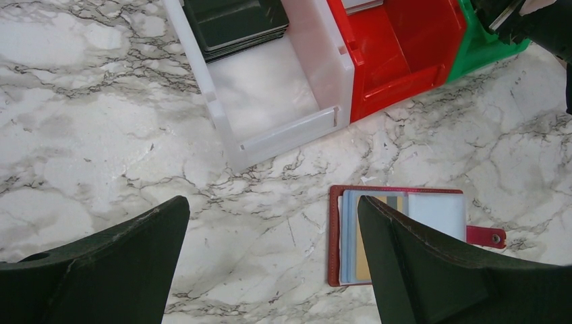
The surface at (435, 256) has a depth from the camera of 7.5 cm.
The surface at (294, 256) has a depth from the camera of 29.6 cm.
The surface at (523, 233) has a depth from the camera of 35.8 cm.
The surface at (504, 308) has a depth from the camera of 5.6 cm.
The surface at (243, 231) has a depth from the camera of 28.6 cm.
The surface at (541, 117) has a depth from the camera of 37.5 cm.
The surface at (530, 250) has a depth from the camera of 35.9 cm.
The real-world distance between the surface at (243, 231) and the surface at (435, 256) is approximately 23.0 cm.
